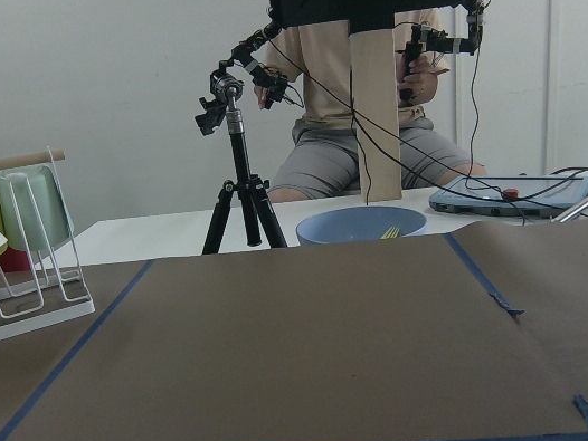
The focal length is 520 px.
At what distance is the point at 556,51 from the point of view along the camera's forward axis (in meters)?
2.470

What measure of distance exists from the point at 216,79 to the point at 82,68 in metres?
2.017

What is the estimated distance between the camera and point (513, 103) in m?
2.532

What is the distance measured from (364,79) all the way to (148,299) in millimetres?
834

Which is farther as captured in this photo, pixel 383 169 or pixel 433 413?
pixel 383 169

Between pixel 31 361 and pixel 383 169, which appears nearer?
pixel 31 361

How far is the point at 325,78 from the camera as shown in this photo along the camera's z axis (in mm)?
1659

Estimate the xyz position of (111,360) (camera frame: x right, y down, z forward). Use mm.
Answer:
(-164, 125, 456)

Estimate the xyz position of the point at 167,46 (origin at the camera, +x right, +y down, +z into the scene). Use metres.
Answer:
(-0.592, -0.813, 2.440)

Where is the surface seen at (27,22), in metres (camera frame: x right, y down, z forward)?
(-1.234, -0.916, 2.397)

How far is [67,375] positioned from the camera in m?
0.438

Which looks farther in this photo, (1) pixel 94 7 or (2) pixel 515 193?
(1) pixel 94 7

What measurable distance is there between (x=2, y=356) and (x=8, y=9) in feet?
7.954

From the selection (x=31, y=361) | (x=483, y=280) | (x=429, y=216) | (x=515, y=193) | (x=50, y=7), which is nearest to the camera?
(x=31, y=361)

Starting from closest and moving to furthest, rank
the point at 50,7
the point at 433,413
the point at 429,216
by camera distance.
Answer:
the point at 433,413
the point at 429,216
the point at 50,7

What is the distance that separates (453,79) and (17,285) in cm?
227.7

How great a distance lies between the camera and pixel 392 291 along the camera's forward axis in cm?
53.4

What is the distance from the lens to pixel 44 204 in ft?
1.847

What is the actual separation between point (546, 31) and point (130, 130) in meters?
2.002

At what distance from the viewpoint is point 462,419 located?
1.102 ft

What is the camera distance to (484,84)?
8.218 ft

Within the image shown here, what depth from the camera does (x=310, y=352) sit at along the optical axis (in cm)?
43.5

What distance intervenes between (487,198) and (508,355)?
2.419ft
